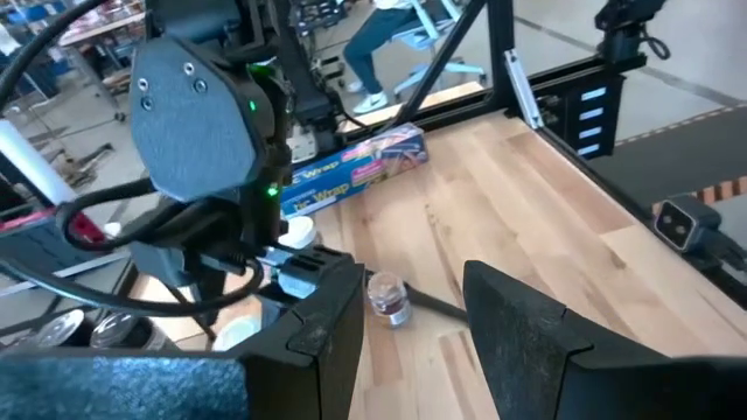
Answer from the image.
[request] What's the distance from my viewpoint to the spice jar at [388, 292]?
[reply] Approximately 0.392 m.
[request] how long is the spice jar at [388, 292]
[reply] Approximately 0.064 m.
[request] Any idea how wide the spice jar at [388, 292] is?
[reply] Approximately 0.038 m.
